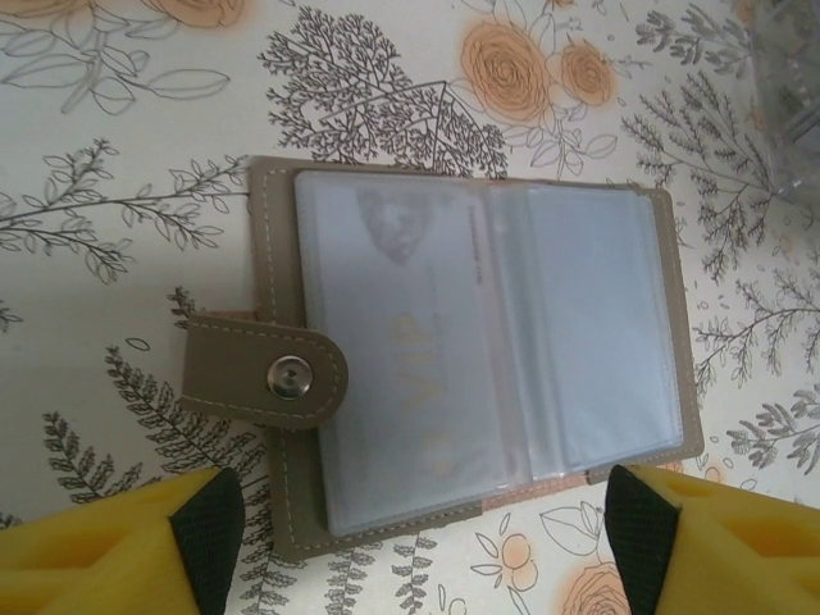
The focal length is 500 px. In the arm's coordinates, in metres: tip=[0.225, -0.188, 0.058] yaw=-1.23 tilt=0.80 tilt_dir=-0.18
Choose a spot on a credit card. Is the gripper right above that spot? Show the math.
Credit card: pixel (410, 385)
Spot straight below the gripper: (356, 473)
Gap right in the image ≈ 0.014 m
Gap up in the image ≈ 0.022 m
Image right, in the arm's axes = (cos(yaw), sin(yaw)) = (cos(-1.23), sin(-1.23)) = (0.334, -0.942)
Image up, in the arm's axes = (-sin(yaw), cos(yaw)) = (0.942, 0.334)
Move = gap right × image right + gap up × image up = 0.014 × (0.334, -0.942) + 0.022 × (0.942, 0.334) = (0.025, -0.006) m
Goal = tip + move = (0.225, -0.188) + (0.025, -0.006) = (0.250, -0.194) m
Distance to move = √(0.025² + (-0.006)²) = 0.026 m
Lined up (within 0.02 m)? 0.026 ≥ 0.02, so no
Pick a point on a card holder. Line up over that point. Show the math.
Card holder: pixel (487, 346)
Spot straight below the gripper: (356, 473)
Gap right in the image ≈ 0.041 m
Gap up in the image ≈ 0.034 m
Image right, in the arm's axes = (cos(yaw), sin(yaw)) = (cos(-1.23), sin(-1.23)) = (0.334, -0.942)
Image up, in the arm's axes = (-sin(yaw), cos(yaw)) = (0.942, 0.334)
Move = gap right × image right + gap up × image up = 0.041 × (0.334, -0.942) + 0.034 × (0.942, 0.334) = (0.046, -0.027) m
Goal = tip + move = (0.225, -0.188) + (0.046, -0.027) = (0.271, -0.215) m
Distance to move = √(0.046² + (-0.027)²) = 0.053 m
Lined up to begin with (within 0.02 m)? 0.053 ≥ 0.02, so no
